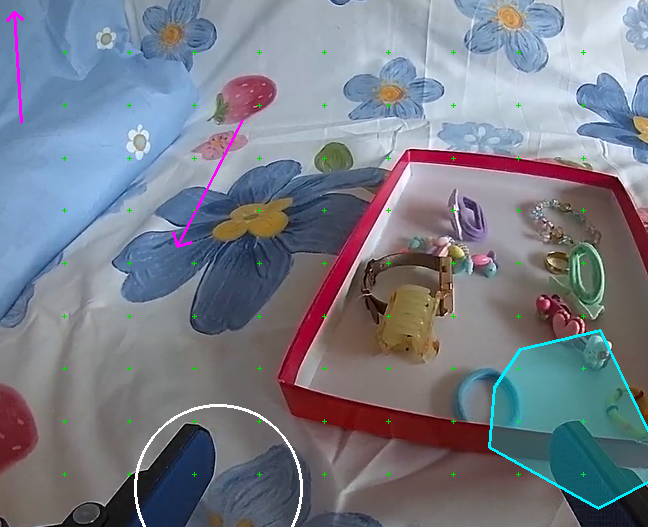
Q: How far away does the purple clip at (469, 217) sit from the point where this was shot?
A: 31.1 centimetres.
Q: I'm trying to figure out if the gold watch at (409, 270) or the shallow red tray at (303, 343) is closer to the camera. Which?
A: The shallow red tray.
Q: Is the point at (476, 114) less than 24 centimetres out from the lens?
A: Nope.
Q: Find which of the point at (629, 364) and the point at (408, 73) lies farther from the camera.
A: The point at (408, 73).
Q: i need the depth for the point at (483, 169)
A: 36.5 centimetres.
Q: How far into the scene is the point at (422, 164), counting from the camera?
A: 38.7 centimetres.
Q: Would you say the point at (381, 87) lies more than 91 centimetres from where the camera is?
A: Nope.
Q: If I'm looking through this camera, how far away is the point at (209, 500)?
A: 17.2 centimetres.
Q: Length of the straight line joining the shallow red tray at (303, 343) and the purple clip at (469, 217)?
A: 18.1 centimetres.
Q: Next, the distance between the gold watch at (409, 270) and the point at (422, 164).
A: 15.6 centimetres.
